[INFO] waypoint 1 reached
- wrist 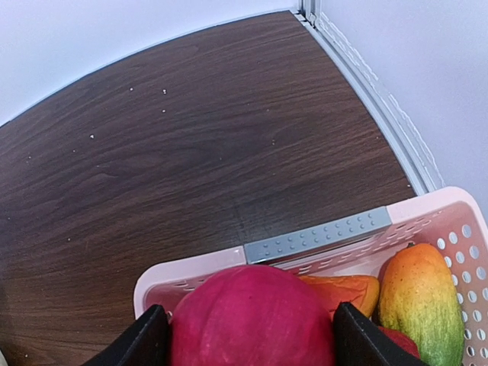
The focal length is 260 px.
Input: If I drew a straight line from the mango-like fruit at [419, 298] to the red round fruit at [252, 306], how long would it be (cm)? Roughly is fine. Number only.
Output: 12
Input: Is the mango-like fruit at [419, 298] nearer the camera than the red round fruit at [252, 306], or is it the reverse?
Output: red round fruit
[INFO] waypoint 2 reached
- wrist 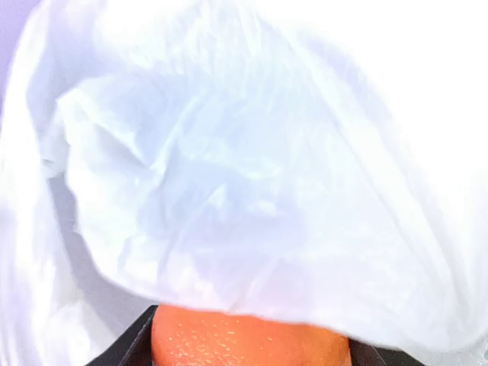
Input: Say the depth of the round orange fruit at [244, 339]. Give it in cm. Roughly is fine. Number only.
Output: 5
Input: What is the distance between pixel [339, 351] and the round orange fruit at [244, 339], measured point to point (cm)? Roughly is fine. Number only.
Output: 3
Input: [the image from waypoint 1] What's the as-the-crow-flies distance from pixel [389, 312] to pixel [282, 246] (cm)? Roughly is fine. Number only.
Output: 9
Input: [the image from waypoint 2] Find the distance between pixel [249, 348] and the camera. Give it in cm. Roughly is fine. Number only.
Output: 5
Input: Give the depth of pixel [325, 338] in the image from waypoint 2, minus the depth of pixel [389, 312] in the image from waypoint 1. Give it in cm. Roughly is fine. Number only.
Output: -7
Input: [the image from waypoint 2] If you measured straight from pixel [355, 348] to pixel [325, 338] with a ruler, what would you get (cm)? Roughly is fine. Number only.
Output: 1
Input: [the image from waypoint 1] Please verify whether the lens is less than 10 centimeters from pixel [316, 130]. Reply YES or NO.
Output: NO.
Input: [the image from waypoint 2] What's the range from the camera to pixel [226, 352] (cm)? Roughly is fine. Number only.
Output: 5
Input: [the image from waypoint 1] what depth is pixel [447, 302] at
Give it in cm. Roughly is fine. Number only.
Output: 11
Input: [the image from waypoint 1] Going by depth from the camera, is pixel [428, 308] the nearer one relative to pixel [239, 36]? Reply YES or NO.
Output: YES.
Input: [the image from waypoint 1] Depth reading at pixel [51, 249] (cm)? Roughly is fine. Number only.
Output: 23
